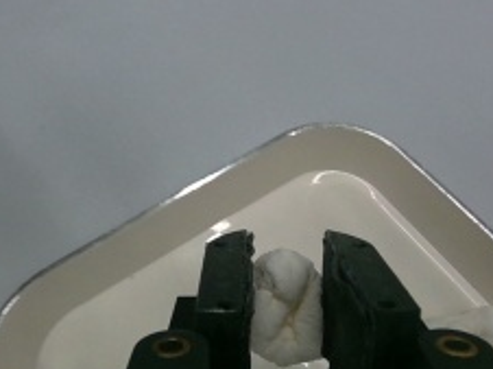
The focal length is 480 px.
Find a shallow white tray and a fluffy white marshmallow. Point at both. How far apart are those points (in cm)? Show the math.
Shallow white tray: pixel (328, 180), depth ≈ 17.8 cm
Fluffy white marshmallow: pixel (286, 330), depth ≈ 9.0 cm
Gap in the image plane ≈ 4.6 cm
Depth gap = 17.8 − 9.0 = 8.8 cm
Distance = √(gap in the image plane² + depth gap²) = √(4.6² + 8.8²) = 9.9 cm
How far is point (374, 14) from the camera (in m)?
0.226
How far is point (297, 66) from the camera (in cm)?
21.3
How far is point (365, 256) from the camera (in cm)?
8.9
